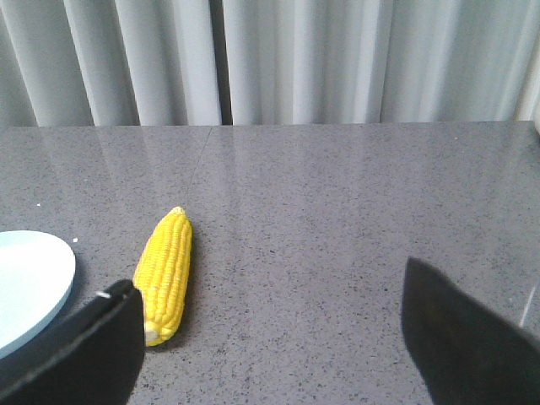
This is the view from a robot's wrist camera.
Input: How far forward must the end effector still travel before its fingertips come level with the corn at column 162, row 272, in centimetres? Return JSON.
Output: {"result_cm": 23}
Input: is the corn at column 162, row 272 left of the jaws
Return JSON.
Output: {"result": true}
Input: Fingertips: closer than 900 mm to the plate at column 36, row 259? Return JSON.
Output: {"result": true}
